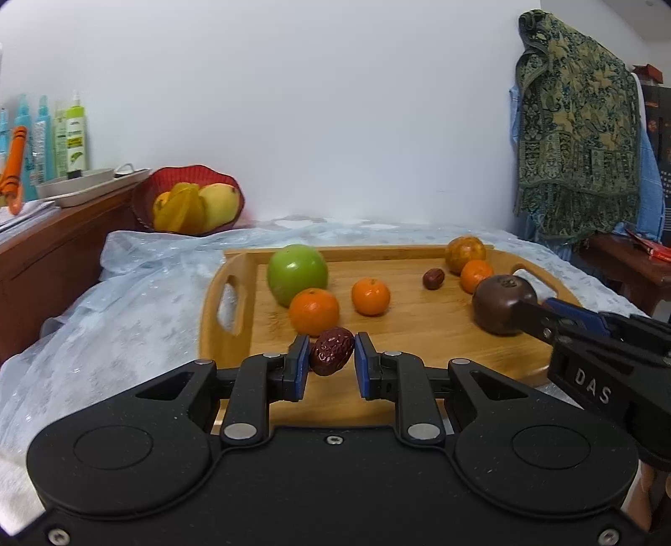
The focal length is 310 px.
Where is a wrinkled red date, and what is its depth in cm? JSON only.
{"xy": [331, 351], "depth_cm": 13.6}
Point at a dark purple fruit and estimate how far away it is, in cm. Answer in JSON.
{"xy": [501, 305], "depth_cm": 24.1}
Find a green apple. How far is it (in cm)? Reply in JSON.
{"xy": [298, 275], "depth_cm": 26.9}
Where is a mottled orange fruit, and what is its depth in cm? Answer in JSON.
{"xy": [466, 253], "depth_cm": 34.2}
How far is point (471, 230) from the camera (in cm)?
65.0
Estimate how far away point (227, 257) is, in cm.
36.3
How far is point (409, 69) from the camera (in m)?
0.605
